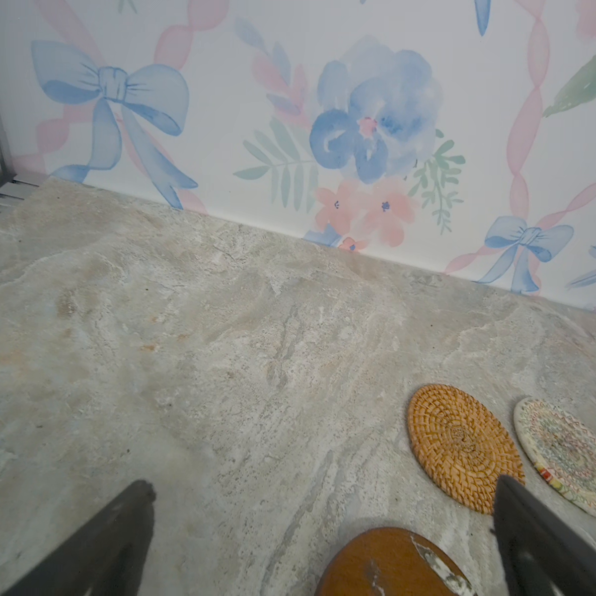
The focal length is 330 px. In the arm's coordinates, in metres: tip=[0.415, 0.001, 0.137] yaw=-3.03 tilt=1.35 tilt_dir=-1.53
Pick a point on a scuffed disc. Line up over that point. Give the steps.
Scuffed disc: at (390, 562)
Spot straight below the gripper: below the picture
Error right in the picture ≈ 0.080 m
Error up in the picture ≈ 0.019 m
Picture right, in the arm's axes = (cos(yaw), sin(yaw)) = (cos(-3.03), sin(-3.03)) = (-0.994, -0.111)
Picture up, in the arm's axes = (-sin(yaw), cos(yaw)) = (0.111, -0.994)
Move = error right × picture right + error up × picture up = 0.080 × (-0.994, -0.111) + 0.019 × (0.111, -0.994) = (-0.077, -0.028) m
Target = tip + move = (0.415, 0.001) + (-0.077, -0.028) = (0.338, -0.027) m
Length of the move = √((-0.077)² + (-0.028)²) = 0.082 m
Lined up already (within 0.02 m)? 0.082 ≥ 0.02, so no
